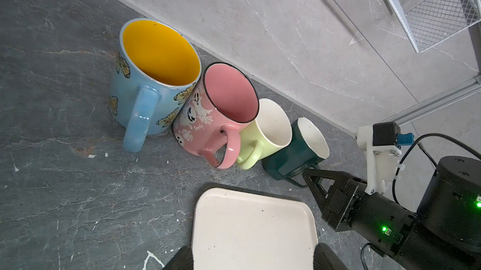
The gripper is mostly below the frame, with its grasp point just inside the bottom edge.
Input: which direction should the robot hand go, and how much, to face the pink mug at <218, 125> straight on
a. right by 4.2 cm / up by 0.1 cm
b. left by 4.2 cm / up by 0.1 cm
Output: b
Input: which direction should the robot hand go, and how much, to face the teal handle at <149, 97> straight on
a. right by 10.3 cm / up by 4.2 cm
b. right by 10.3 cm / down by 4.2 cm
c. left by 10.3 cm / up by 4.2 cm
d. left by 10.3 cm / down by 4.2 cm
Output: c
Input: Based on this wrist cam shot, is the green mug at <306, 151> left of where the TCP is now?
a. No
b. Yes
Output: a
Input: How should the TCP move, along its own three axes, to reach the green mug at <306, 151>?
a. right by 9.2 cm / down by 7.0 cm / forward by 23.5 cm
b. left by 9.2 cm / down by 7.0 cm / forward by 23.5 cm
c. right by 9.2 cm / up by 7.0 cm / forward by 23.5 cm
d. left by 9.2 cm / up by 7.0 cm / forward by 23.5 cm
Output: a
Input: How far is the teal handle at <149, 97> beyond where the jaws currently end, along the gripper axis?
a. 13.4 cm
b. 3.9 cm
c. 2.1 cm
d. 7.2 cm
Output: a
